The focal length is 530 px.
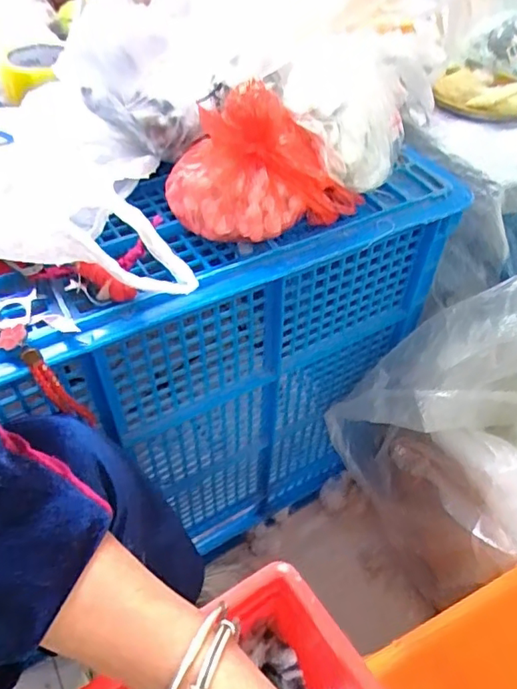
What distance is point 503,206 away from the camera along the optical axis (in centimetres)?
56.8

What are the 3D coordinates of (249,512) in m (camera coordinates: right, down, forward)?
(-0.014, 0.255, 0.799)

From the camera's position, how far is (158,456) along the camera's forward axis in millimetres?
562

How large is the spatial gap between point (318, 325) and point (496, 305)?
189 millimetres

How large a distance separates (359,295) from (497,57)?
1.349ft

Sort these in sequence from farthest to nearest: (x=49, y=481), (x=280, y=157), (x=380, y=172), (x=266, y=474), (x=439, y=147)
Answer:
(x=266, y=474) → (x=439, y=147) → (x=380, y=172) → (x=280, y=157) → (x=49, y=481)

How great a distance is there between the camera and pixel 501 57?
698 millimetres

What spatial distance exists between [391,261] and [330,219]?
0.349 feet

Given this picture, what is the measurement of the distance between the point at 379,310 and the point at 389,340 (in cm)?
7.0

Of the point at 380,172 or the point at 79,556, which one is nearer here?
the point at 79,556

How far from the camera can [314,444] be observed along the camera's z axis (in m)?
0.758

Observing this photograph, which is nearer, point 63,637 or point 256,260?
point 63,637

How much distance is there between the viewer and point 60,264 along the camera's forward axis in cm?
42.4

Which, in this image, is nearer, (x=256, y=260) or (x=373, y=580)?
(x=256, y=260)

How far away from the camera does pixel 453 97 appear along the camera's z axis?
0.632 m

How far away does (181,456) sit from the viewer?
0.591 metres

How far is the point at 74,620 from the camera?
0.272 meters

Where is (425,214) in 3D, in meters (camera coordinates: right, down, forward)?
(0.165, -0.129, 0.522)

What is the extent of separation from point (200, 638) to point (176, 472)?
344mm

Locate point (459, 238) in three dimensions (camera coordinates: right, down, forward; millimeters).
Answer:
(234, -124, 614)

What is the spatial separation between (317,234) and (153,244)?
0.156 metres

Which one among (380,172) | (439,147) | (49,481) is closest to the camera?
(49,481)

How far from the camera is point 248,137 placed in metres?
0.433
